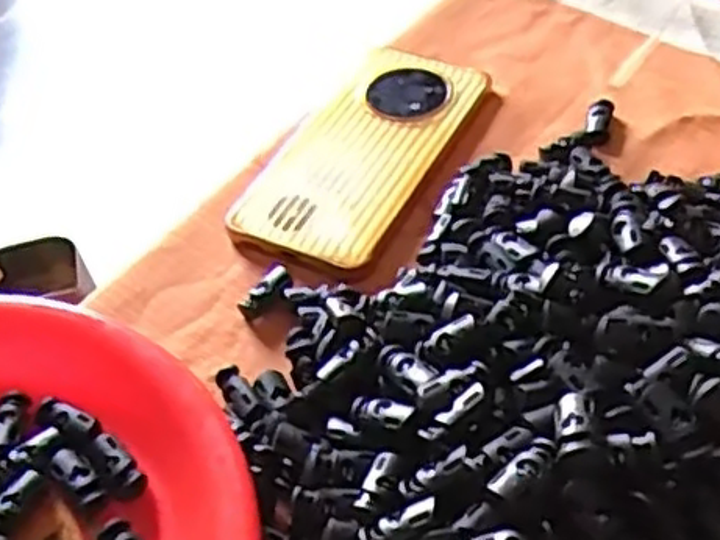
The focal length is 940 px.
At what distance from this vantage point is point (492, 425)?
31.5 centimetres

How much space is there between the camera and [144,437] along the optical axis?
372 millimetres

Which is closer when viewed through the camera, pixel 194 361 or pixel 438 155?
pixel 194 361

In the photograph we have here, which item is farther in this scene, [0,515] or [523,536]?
[0,515]

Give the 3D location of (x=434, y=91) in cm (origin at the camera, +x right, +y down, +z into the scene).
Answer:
(4.1, -9.8, 51.4)

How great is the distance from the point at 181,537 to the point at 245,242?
0.514ft

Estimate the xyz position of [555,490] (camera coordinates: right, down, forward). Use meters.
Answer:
(0.061, 0.069, 0.290)

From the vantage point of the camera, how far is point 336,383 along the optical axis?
0.359 m

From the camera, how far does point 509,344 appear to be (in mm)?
345

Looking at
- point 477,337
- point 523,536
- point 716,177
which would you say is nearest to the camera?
point 523,536

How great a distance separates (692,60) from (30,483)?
0.406m

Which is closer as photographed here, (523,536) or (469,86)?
(523,536)

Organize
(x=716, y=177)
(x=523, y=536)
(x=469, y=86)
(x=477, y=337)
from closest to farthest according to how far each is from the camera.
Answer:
(x=523, y=536) → (x=477, y=337) → (x=716, y=177) → (x=469, y=86)

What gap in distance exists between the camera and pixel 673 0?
1.838 ft

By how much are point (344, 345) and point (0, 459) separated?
14.0 centimetres

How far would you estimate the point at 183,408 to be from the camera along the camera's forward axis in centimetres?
36.2

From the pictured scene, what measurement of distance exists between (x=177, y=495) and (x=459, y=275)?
0.139 meters

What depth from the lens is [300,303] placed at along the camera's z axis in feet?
1.370

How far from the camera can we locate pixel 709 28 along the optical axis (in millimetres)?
541

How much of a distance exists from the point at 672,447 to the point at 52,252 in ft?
3.274

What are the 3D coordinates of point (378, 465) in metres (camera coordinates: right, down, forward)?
(0.007, 0.069, 0.330)

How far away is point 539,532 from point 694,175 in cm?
24.3

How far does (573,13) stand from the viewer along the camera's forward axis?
570 millimetres
